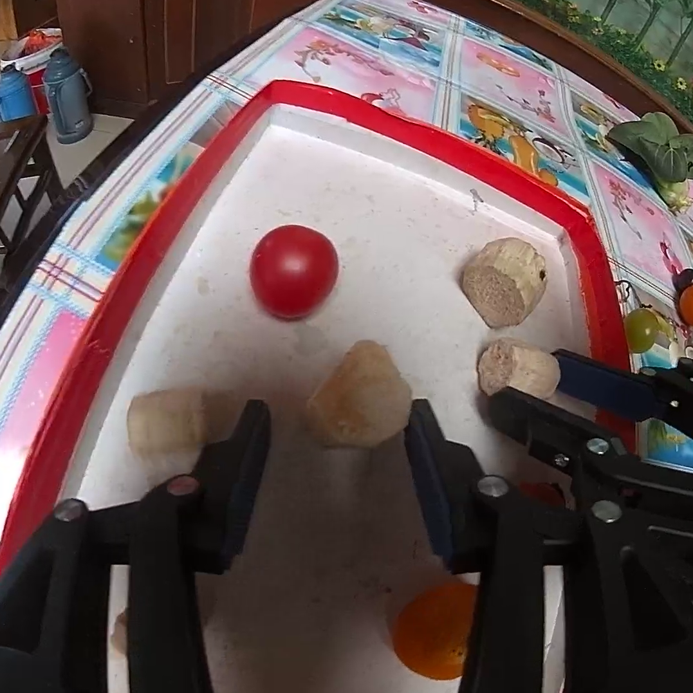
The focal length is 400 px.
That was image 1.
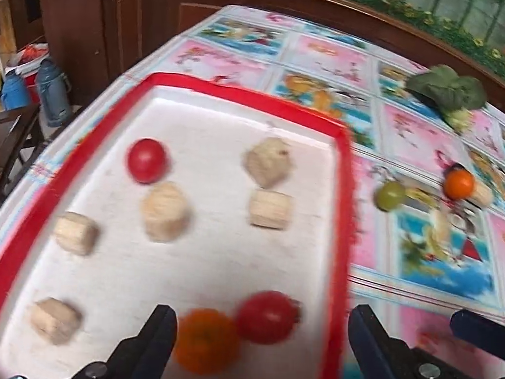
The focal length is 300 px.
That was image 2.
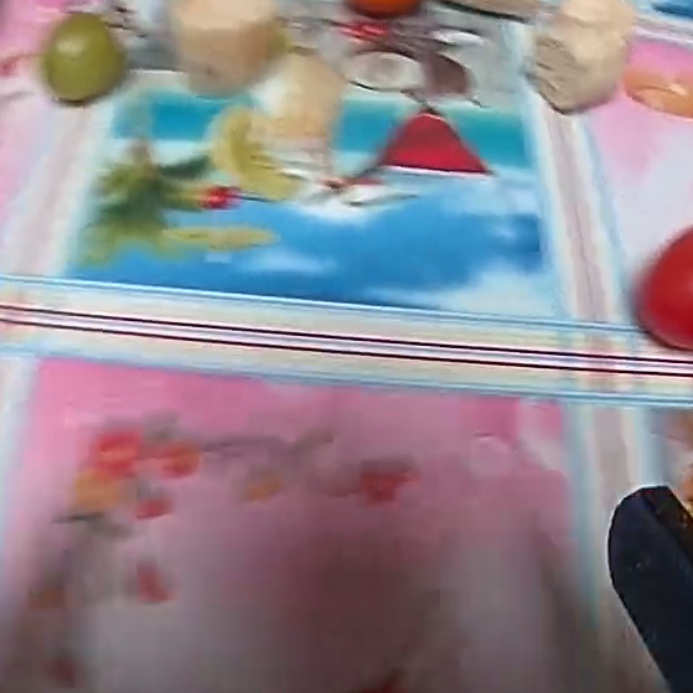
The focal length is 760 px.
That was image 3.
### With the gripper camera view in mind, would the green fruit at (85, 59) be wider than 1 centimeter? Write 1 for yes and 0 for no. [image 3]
1

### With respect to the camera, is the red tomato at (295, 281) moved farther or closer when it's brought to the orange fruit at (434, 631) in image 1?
Closer.

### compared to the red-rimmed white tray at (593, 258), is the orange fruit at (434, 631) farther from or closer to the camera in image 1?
Closer.

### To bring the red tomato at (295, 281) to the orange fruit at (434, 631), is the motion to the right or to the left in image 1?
Right.

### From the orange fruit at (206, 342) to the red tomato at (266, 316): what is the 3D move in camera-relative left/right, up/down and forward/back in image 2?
Right 2.8 centimeters, up 0.8 centimeters, forward 1.8 centimeters.

